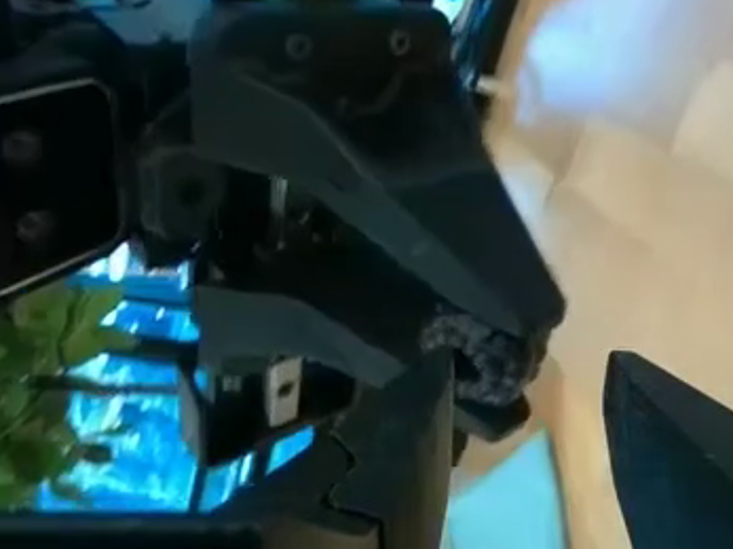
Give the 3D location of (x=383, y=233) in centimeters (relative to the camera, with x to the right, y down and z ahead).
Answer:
(0.4, -0.8, 13.7)

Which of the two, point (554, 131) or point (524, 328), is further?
point (554, 131)

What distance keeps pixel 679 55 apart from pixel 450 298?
283 mm

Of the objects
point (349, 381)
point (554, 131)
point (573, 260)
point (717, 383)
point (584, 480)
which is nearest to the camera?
point (349, 381)

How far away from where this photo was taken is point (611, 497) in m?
0.330

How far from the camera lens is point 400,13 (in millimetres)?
147

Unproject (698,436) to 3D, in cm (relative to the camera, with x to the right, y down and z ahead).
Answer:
(3.6, 1.8, 7.0)

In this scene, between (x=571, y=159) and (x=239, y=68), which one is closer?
(x=239, y=68)

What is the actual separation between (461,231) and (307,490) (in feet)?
0.250

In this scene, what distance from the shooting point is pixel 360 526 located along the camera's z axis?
2.24 inches

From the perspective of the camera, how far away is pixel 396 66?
6.00 inches

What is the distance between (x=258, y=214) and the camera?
0.591ft

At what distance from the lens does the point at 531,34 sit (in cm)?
54.2

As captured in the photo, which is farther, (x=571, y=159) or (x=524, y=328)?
(x=571, y=159)

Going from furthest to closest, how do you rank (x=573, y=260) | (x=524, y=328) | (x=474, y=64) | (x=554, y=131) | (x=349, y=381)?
1. (x=474, y=64)
2. (x=554, y=131)
3. (x=573, y=260)
4. (x=349, y=381)
5. (x=524, y=328)

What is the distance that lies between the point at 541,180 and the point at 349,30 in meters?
0.357

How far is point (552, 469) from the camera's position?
1.250ft

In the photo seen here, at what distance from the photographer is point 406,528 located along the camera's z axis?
0.068 metres

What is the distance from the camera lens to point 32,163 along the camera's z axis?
15.2 cm

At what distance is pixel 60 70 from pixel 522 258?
0.102 metres

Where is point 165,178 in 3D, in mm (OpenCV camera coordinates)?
(-45, -22, 165)

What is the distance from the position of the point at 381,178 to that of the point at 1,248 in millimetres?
81

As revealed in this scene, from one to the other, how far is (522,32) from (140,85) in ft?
1.511
